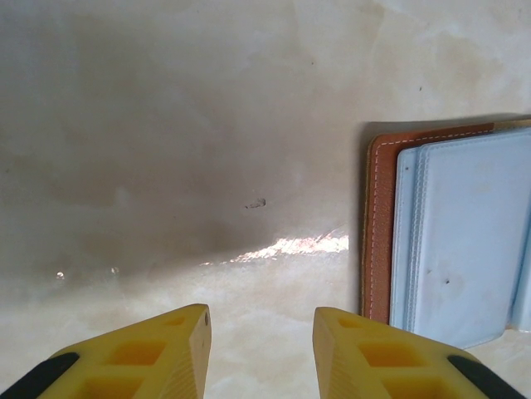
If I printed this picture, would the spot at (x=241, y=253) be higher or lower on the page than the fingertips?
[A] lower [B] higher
[B] higher
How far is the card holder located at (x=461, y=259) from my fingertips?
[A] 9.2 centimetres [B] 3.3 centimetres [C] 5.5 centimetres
[A] 9.2 centimetres
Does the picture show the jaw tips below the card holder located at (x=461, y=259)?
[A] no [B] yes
[B] yes
